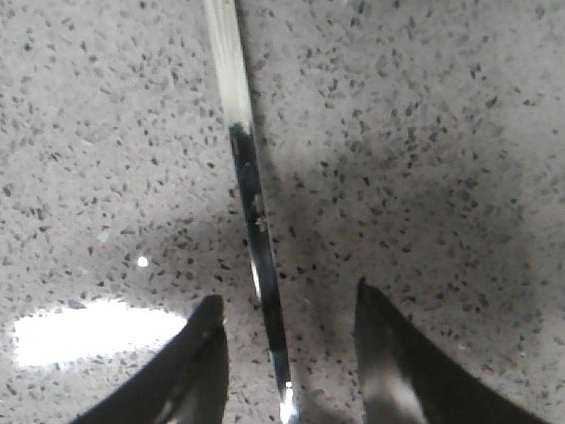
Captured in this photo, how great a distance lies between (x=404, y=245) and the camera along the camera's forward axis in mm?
144

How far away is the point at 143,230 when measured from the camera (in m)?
0.144

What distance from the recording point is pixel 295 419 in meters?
0.149

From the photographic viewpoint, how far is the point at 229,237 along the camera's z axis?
0.472ft

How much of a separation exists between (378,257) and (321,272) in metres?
0.017

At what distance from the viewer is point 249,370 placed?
148 millimetres

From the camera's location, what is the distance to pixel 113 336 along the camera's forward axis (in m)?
0.147

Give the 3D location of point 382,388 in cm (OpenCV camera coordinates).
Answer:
(1.8, 3.2, 9.0)

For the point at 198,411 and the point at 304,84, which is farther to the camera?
the point at 304,84

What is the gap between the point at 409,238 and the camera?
0.144 meters

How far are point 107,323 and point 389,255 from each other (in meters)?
0.086

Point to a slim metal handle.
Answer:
(242, 167)

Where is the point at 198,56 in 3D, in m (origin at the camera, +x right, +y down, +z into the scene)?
(-0.024, -0.045, 0.139)

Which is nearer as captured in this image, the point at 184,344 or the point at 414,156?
the point at 184,344

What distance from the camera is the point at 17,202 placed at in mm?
143

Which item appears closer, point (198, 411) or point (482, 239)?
point (198, 411)

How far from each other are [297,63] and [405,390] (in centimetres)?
9.6

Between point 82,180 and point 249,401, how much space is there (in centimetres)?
8.2
